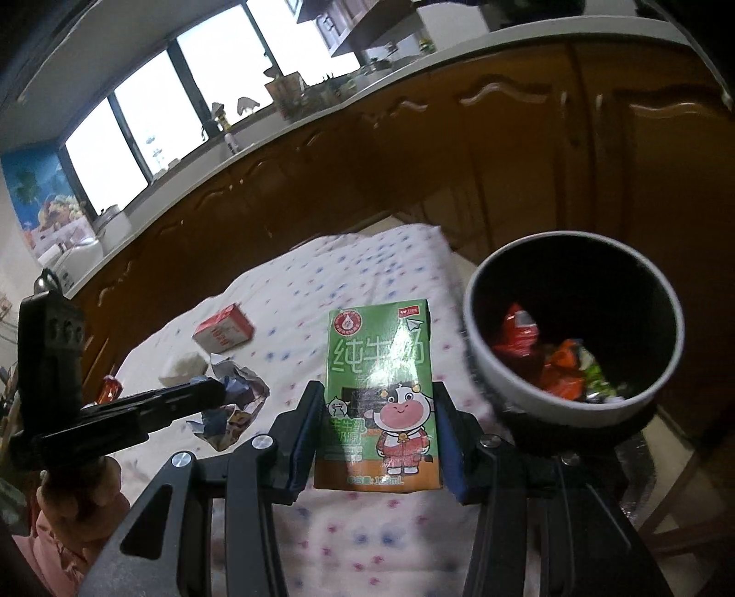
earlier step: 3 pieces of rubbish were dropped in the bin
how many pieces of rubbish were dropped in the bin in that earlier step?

3 pieces of rubbish were dropped in the bin.

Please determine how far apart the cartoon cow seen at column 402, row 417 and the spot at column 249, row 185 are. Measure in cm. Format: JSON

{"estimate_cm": 160.0}

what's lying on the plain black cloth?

the cloth is white with coloured spots

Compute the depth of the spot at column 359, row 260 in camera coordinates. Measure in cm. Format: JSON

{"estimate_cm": 40.4}

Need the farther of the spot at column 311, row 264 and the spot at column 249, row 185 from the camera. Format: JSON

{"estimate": "spot at column 249, row 185"}

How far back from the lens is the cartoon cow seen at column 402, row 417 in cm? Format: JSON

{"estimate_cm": 10.1}

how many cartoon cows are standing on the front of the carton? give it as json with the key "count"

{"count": 1}

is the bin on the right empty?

no, there are some colourful wrappers in it.

